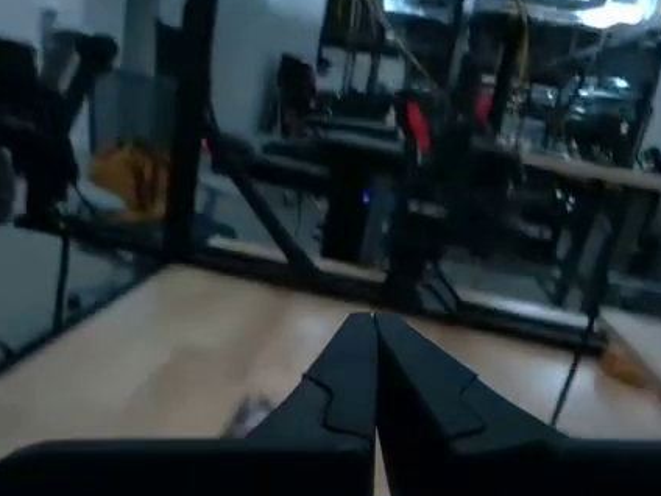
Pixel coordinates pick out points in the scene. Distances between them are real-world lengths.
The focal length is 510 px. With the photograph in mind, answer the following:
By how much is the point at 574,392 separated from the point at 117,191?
1.68m

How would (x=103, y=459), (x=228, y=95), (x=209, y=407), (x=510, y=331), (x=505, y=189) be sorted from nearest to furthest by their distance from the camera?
(x=103, y=459)
(x=209, y=407)
(x=505, y=189)
(x=510, y=331)
(x=228, y=95)

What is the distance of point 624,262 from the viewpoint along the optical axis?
2.54 meters

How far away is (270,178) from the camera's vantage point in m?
1.19

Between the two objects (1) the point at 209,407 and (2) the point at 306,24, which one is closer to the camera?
(1) the point at 209,407

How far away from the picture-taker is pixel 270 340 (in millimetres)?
614

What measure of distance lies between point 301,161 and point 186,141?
481mm

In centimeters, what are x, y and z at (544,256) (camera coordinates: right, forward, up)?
(23.9, 56.9, -1.0)

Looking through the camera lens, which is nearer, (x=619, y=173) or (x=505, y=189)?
(x=505, y=189)

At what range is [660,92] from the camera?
155.97 inches

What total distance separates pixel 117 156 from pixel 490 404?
6.468 feet

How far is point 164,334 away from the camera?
1.898 feet

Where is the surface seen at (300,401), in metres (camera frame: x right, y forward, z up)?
(-0.004, 0.067, -0.020)

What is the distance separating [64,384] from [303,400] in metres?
0.47

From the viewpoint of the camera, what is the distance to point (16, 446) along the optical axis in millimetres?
375

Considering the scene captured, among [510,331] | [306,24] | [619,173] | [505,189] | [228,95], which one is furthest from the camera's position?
[228,95]

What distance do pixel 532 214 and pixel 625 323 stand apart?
15.0 cm

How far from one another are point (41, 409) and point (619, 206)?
2705 millimetres

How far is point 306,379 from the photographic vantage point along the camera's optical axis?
0.07m

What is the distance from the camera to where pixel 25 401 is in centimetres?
42.4

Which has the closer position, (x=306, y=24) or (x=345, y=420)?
(x=345, y=420)

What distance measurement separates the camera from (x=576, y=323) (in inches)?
32.60

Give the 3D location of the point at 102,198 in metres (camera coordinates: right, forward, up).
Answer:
(-0.813, 1.791, 0.175)
